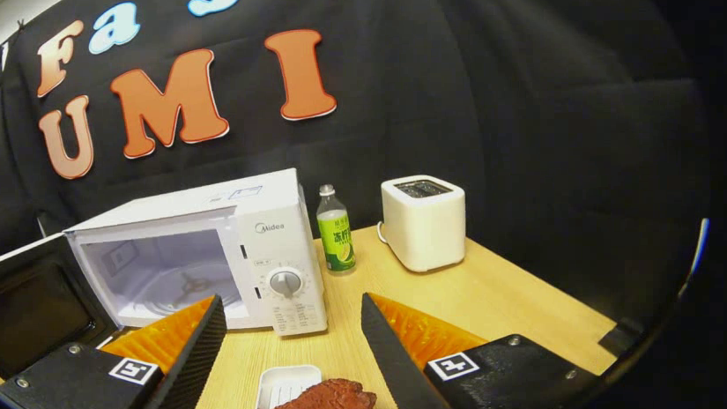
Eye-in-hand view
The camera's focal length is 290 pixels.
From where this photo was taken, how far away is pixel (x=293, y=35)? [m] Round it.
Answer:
0.62m.
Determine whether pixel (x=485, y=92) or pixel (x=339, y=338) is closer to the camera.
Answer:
Pixel (x=339, y=338).
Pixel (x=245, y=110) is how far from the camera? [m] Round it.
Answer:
0.65m.
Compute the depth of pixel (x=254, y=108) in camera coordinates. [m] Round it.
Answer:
0.65m.
